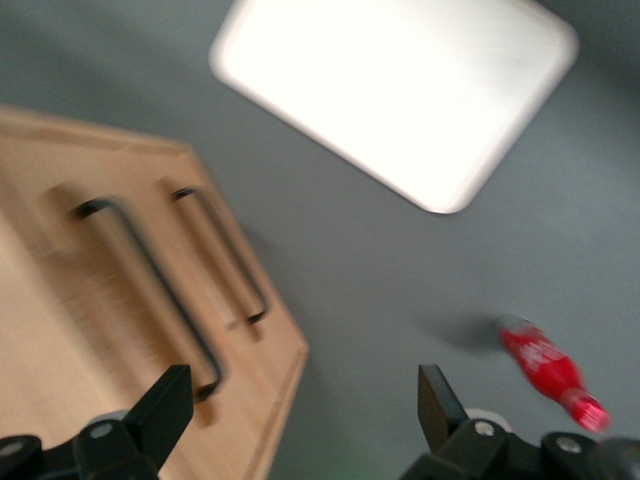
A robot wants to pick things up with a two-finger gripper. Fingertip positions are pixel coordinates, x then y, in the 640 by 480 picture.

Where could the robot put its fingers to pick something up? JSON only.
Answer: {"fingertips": [[551, 409], [592, 381]]}

